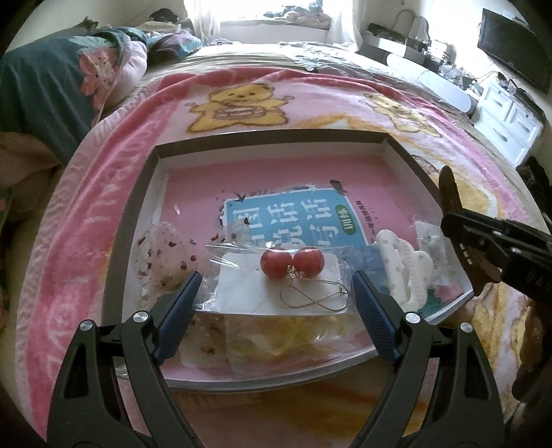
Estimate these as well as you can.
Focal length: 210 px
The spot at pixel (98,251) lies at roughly 16.1 centimeters from the camera.
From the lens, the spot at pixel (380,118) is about 36.3 centimeters away.
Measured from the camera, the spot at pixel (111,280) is 11.1 centimeters away.
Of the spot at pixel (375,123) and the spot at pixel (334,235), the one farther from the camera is the spot at pixel (375,123).
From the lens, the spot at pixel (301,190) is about 21.3 centimeters away.
